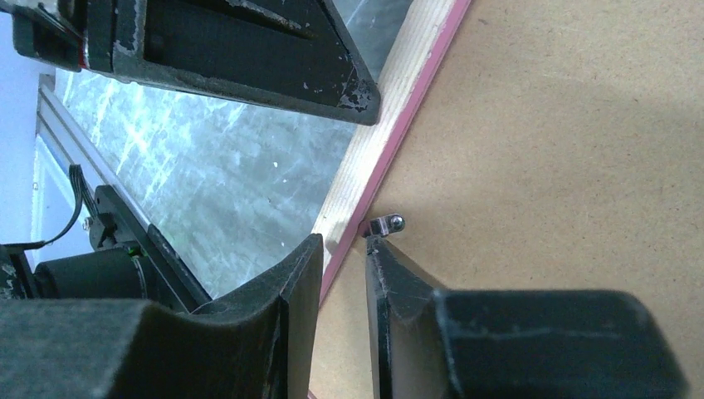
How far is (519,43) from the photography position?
0.384ft

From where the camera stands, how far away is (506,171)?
12.4 centimetres

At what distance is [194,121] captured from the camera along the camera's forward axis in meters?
0.24

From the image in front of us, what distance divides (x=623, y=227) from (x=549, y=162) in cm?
2.9

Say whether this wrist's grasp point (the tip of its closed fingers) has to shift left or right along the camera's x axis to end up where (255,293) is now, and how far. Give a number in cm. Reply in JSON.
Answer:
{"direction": "left", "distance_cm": 1.8}

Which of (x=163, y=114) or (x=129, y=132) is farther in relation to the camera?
(x=129, y=132)

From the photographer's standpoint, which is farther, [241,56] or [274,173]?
[274,173]

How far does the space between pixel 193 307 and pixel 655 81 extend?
0.903 feet

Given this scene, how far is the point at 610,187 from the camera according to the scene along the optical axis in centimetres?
10.8

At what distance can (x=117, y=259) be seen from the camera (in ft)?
0.88

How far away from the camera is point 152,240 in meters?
0.29

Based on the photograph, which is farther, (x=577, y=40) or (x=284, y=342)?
(x=577, y=40)

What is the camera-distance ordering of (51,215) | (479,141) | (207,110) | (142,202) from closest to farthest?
(479,141) → (207,110) → (142,202) → (51,215)

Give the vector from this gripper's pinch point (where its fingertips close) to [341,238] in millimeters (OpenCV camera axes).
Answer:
(-2, 0, 12)

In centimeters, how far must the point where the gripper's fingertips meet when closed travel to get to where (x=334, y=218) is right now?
1.7

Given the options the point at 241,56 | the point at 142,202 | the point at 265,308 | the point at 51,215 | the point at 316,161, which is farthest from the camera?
the point at 51,215

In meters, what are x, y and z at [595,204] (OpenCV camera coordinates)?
(0.073, 0.002, 0.110)

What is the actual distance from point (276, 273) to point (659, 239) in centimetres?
11.0

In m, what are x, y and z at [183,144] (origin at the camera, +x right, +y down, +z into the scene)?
(-0.123, -0.038, 0.253)

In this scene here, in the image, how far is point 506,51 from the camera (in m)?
0.12

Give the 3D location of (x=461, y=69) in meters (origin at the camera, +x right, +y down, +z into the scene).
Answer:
(0.036, -0.046, 0.128)

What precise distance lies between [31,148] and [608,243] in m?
0.59

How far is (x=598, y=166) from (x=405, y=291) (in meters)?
0.07

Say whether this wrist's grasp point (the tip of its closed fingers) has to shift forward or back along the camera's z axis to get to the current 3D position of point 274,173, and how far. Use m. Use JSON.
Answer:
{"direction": "forward", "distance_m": 0.053}

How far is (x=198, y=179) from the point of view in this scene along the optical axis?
0.25 metres

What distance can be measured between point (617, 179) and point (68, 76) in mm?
480

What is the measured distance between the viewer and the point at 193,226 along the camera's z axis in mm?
257
